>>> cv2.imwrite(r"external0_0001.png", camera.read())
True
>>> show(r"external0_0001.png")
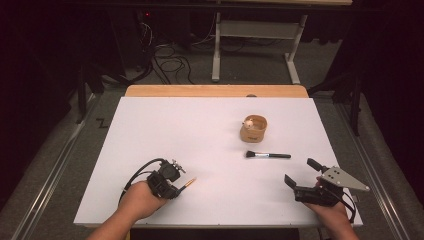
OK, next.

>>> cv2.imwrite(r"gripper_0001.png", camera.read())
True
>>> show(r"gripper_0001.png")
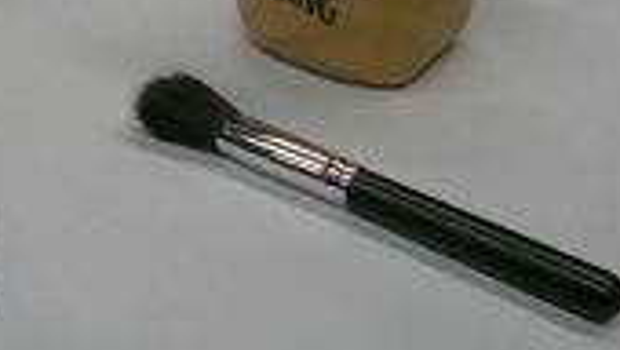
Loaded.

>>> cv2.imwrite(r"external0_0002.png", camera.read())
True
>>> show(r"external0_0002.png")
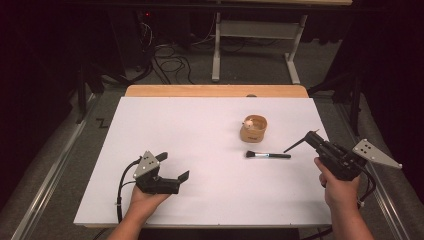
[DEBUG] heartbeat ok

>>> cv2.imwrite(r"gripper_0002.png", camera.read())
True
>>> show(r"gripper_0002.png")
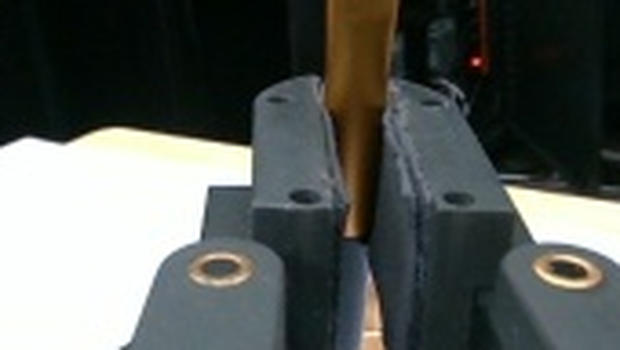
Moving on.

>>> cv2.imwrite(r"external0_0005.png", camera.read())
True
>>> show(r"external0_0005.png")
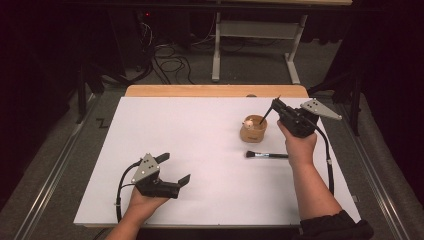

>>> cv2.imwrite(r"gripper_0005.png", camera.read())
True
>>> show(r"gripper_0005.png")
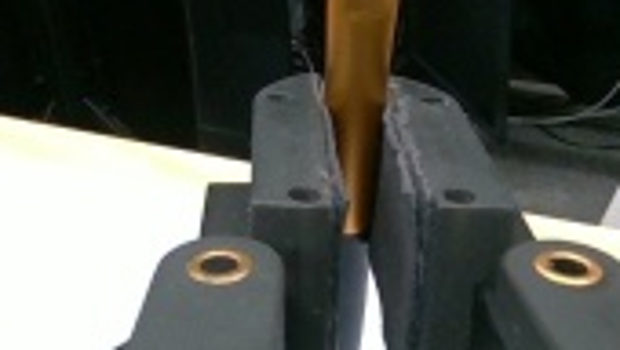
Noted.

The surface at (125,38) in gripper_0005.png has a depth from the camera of one hundred fifty-two centimetres.
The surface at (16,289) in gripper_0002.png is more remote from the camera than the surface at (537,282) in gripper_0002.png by forty-two centimetres.
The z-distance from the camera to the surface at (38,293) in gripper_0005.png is forty centimetres.
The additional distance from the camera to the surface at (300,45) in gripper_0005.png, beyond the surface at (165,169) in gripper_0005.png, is one hundred twenty-four centimetres.
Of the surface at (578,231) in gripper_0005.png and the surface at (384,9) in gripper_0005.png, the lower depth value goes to the surface at (384,9) in gripper_0005.png.
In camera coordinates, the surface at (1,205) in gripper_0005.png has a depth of forty-eight centimetres.
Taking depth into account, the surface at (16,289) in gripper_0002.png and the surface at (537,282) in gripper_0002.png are forty-seven centimetres apart.
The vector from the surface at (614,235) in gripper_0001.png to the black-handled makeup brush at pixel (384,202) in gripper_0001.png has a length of six centimetres.
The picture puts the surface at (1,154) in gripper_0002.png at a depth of seventy-two centimetres.
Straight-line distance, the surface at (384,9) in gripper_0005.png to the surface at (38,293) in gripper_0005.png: thirty-four centimetres.
